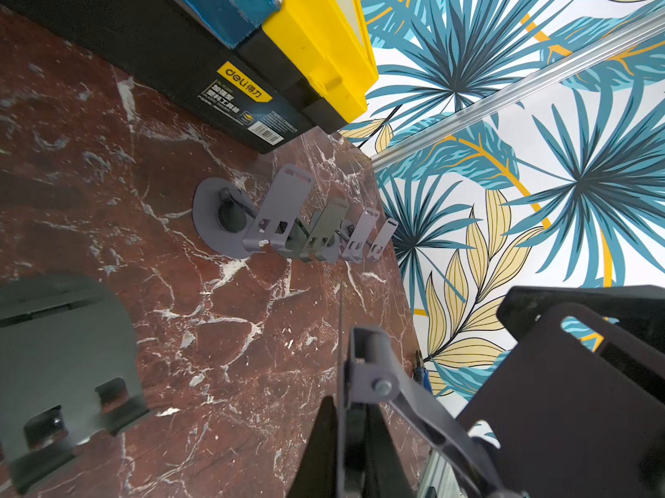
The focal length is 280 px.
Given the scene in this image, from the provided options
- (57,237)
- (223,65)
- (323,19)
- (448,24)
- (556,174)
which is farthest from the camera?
(556,174)

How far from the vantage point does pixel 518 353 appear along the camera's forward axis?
104mm

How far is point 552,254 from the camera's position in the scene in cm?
63.0

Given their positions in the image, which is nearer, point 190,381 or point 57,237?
point 57,237

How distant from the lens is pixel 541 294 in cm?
10.9

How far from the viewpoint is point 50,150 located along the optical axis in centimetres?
19.9

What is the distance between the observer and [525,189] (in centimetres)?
66.7

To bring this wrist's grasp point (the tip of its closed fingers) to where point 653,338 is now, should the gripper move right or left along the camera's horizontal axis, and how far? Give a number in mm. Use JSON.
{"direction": "right", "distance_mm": 128}

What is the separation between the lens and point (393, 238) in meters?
0.84

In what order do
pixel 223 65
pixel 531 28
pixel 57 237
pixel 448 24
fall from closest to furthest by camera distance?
pixel 57 237, pixel 223 65, pixel 448 24, pixel 531 28

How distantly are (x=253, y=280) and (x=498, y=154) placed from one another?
70.3 cm

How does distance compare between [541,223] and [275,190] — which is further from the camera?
[541,223]

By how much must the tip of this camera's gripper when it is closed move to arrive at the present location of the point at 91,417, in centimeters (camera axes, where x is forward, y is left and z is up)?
(7.3, 14.3, -4.0)

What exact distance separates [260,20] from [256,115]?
0.11 metres

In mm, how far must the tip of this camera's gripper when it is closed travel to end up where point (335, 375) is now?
321

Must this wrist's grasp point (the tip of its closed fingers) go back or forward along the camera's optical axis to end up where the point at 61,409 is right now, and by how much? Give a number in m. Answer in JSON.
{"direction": "forward", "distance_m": 0.065}

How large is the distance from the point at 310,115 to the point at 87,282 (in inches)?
9.37

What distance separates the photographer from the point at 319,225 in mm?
345

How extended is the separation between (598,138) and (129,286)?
0.89 metres

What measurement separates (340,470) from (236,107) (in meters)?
0.32

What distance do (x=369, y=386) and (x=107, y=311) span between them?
187 millimetres

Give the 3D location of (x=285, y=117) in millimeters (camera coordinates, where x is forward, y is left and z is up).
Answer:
(323, 53, 141)

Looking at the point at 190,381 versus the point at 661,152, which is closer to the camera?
the point at 190,381

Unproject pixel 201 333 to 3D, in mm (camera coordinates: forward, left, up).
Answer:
(251, 113, -69)

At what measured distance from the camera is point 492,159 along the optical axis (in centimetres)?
71.2

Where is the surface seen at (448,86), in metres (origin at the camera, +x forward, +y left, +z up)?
(0.643, -0.275, 0.358)

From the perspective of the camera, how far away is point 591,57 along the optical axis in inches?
23.79
